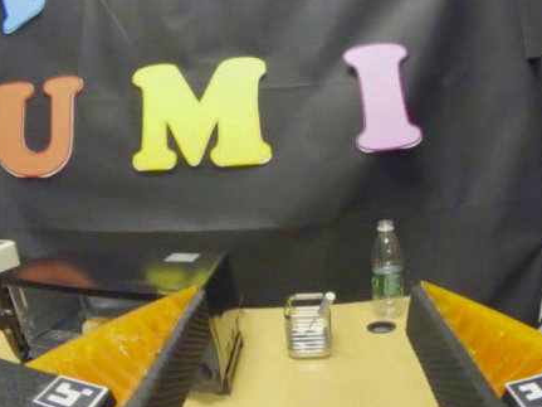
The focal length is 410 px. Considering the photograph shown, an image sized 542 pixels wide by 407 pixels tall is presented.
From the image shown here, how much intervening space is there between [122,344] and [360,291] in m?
0.95

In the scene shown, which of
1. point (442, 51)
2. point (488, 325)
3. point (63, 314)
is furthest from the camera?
point (442, 51)

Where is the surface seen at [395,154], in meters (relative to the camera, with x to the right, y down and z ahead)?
(0.313, -0.134, 0.976)

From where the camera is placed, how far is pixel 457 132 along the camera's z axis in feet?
3.14

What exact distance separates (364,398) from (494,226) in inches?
26.72

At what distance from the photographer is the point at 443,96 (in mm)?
956

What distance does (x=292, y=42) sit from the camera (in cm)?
99.8

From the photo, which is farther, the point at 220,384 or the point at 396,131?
the point at 396,131

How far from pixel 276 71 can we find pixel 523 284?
3.133 ft

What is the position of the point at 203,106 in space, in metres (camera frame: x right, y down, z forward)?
(-0.178, -0.277, 1.002)

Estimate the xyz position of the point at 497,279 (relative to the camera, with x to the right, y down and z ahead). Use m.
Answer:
(0.599, 0.257, 0.961)

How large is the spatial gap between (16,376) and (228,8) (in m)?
1.12

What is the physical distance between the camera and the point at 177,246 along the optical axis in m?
1.01

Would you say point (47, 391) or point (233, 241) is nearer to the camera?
point (47, 391)

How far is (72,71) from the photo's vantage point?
100.4 cm

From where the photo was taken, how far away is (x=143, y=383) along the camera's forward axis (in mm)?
97

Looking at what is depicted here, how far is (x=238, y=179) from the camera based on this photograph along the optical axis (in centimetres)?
101.2

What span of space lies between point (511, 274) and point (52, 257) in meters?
1.09

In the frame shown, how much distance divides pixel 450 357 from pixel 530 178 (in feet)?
3.40

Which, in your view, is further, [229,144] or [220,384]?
[229,144]

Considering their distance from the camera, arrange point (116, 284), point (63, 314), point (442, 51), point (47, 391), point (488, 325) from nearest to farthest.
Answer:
1. point (47, 391)
2. point (488, 325)
3. point (116, 284)
4. point (63, 314)
5. point (442, 51)

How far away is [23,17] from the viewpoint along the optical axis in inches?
39.26

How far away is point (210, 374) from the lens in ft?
1.72
